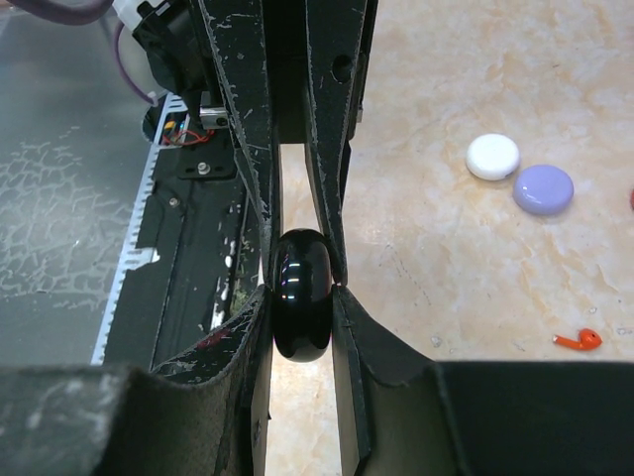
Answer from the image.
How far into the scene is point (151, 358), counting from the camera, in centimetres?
Around 36.1 centimetres
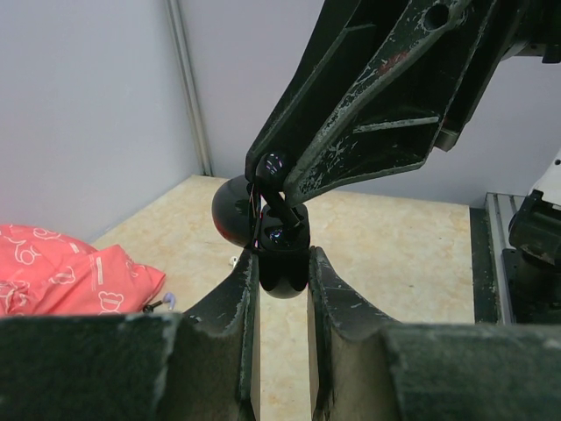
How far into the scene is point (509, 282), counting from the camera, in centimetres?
Around 48.8 centimetres
